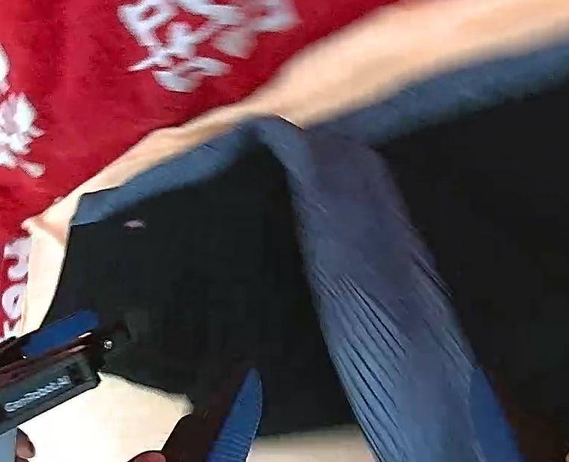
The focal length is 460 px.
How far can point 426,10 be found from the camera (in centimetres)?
23.7

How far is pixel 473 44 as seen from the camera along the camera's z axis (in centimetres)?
22.2

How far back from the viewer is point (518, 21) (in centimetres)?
20.2

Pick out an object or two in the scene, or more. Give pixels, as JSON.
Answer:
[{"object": "blue band", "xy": [390, 330]}]

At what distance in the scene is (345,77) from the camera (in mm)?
282

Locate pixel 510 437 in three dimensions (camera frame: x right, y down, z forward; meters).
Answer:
(0.042, 0.040, 0.072)

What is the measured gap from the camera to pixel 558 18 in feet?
0.610

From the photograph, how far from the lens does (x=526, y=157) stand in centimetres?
19.0

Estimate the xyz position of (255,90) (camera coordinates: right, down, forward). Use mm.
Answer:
(-24, -105, 332)

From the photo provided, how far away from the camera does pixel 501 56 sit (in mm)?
208

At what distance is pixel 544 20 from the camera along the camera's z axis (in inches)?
7.54
